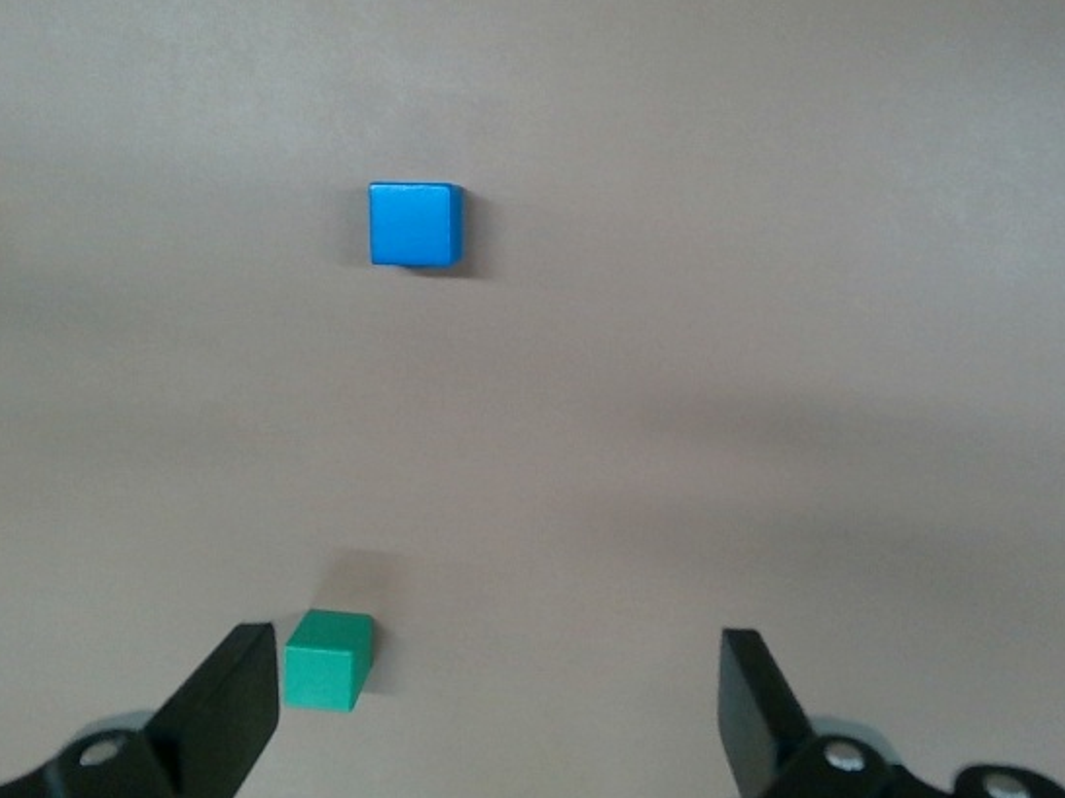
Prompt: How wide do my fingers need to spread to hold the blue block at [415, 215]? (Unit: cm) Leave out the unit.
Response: 5.6

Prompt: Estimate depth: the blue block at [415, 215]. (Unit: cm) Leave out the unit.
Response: 46.2

